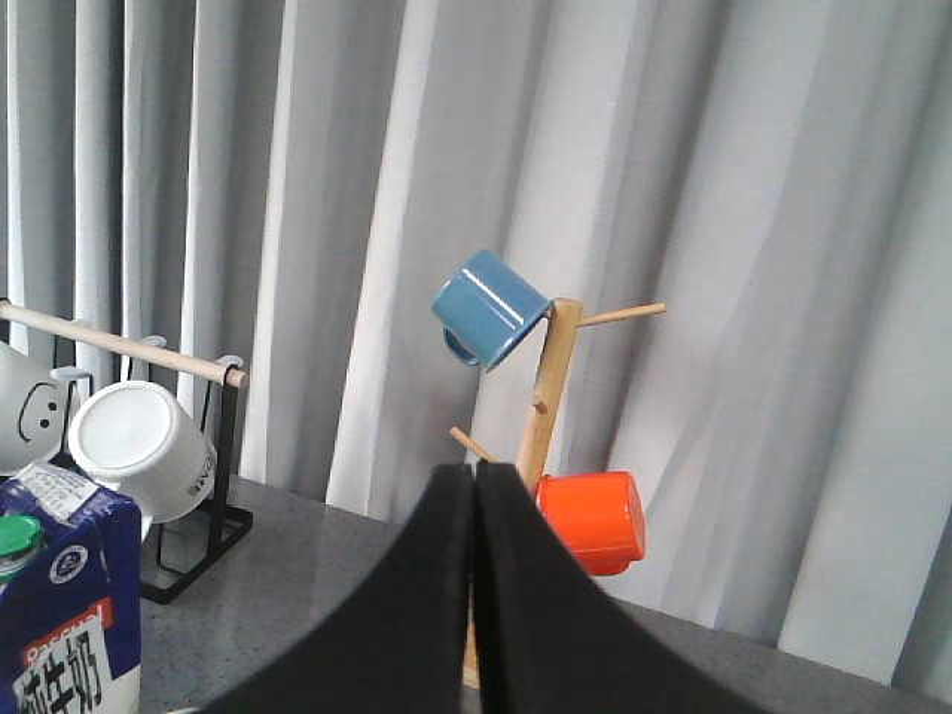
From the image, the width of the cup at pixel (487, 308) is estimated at 7.1 centimetres.
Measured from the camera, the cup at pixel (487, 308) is 53.0 centimetres away.
